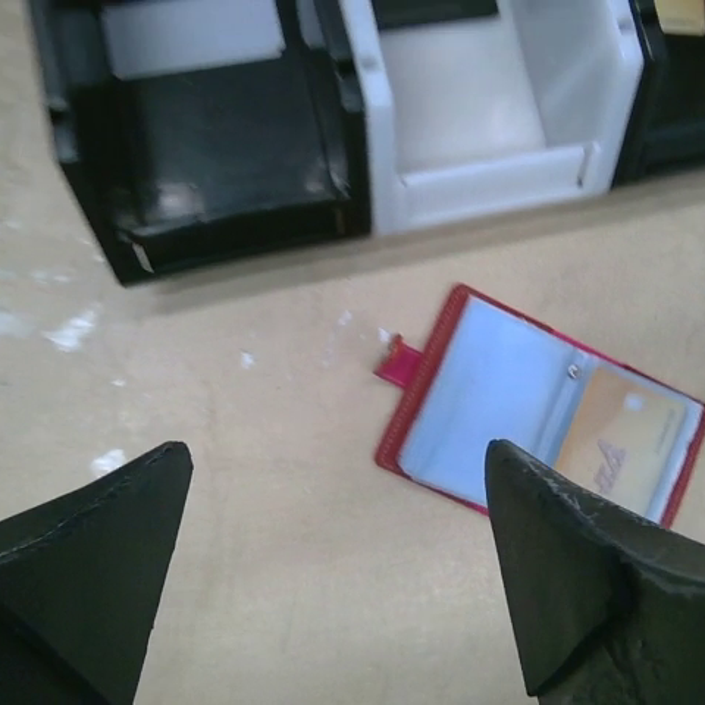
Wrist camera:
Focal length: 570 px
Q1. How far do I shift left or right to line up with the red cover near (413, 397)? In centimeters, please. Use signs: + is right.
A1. +3.3

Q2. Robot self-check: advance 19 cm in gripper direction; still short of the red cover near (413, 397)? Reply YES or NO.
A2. NO.

